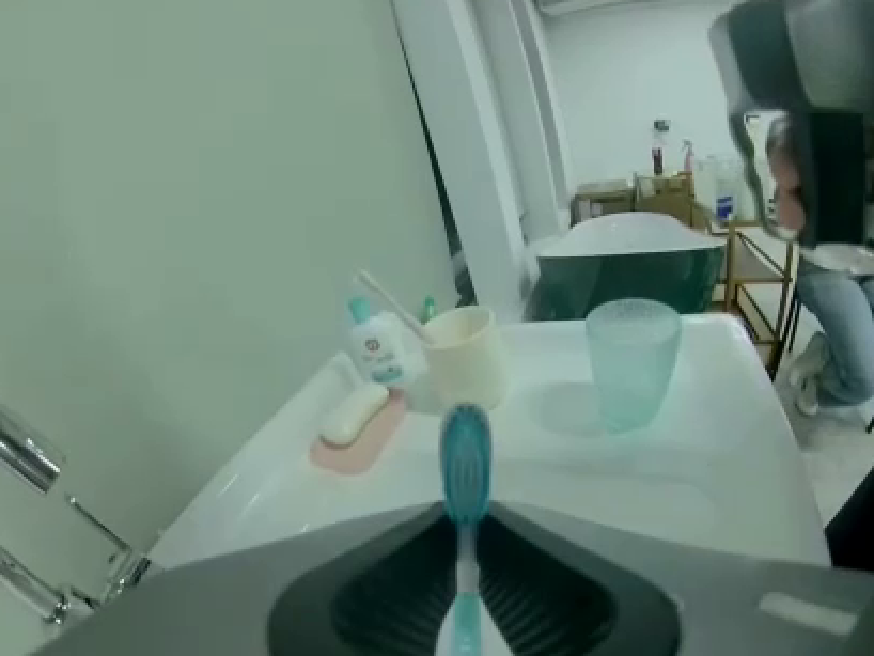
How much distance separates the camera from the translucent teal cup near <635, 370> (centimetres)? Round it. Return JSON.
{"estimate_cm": 24}
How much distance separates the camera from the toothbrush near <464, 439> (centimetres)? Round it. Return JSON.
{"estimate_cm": 10}
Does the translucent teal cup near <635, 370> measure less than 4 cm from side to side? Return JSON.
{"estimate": false}
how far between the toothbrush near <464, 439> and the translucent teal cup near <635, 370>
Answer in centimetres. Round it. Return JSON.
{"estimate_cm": 19}
